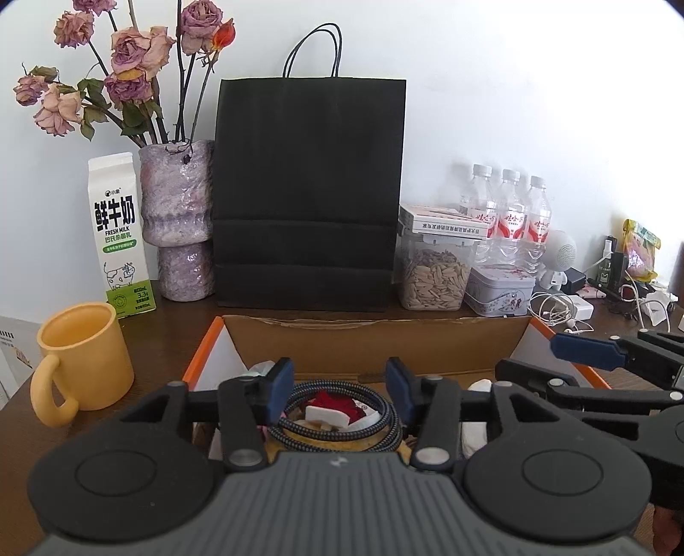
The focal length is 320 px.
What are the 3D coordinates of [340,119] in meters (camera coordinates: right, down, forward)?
(0.000, -0.212, 0.369)

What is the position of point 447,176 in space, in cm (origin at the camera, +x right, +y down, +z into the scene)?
(18.4, -18.7, 50.6)

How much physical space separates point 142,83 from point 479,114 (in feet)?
1.695

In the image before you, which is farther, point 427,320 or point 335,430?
point 427,320

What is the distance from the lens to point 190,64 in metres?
0.290

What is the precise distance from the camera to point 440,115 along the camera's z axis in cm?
46.4

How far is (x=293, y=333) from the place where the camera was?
0.288 metres

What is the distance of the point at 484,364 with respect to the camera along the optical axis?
322 millimetres

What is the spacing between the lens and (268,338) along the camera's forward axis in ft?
0.947

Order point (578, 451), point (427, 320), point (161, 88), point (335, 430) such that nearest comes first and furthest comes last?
point (578, 451), point (335, 430), point (427, 320), point (161, 88)

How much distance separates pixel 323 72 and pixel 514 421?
0.519 meters

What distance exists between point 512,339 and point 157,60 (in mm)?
513

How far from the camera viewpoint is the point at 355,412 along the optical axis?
0.200 meters

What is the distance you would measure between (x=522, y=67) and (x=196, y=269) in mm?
679

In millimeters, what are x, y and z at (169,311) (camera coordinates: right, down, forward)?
(-250, 38, 420)

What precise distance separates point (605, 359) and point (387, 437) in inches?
5.51

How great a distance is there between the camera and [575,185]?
511 mm

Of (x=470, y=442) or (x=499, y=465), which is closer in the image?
(x=499, y=465)

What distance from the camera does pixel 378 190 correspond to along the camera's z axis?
397 millimetres

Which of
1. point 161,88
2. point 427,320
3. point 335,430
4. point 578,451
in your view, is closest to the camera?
point 578,451

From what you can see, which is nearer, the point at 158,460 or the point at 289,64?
the point at 158,460

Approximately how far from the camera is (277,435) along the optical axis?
16.6 cm
